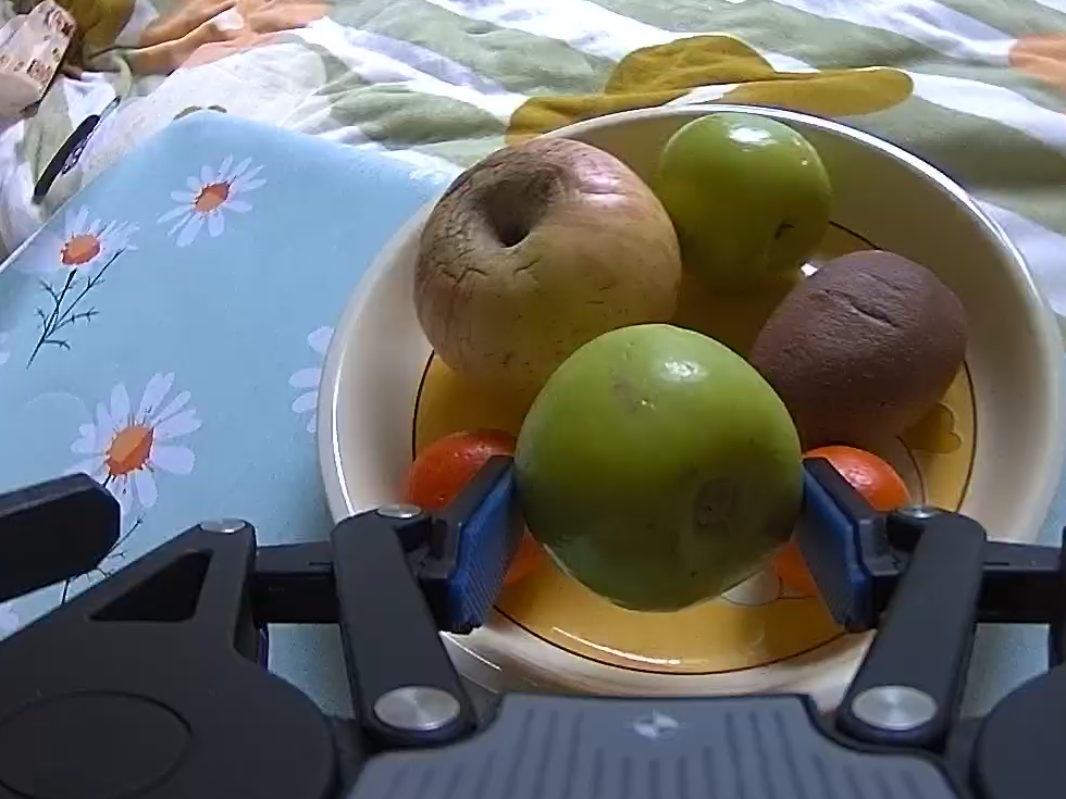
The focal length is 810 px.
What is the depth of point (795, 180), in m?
0.228
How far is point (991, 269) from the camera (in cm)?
22.1
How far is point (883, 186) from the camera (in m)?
0.252
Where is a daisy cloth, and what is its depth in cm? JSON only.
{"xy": [133, 310], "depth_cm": 28.6}
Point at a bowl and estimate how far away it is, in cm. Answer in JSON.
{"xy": [1025, 310], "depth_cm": 20.8}
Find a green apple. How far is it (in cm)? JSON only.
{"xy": [660, 467], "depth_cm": 11.7}
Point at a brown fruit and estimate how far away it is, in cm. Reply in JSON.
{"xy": [862, 348], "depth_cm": 19.9}
